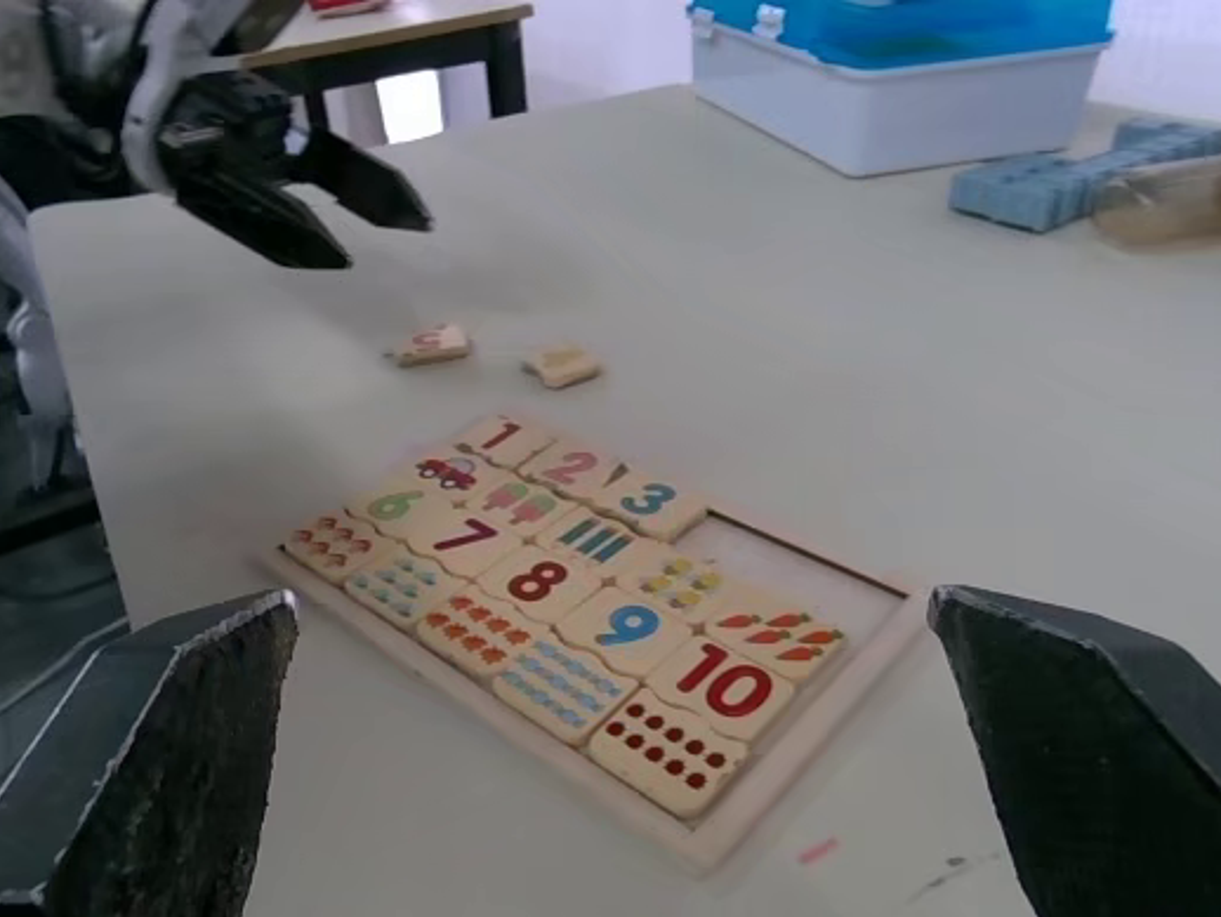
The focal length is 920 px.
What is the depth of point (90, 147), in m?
0.41
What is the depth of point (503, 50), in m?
1.35
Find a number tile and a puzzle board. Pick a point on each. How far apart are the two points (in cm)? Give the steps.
Number tile: pixel (705, 677), depth ~ 26.2 cm
Puzzle board: pixel (658, 647), depth ~ 27.4 cm
Gap across the image ~ 1.4 cm
Depth gap = 27.4 - 26.2 = 1.2 cm
Total distance = sqrt(gap across the image**2 + depth gap**2) = sqrt(1.4**2 + 1.2**2) = 1.8 cm
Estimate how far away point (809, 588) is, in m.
0.29
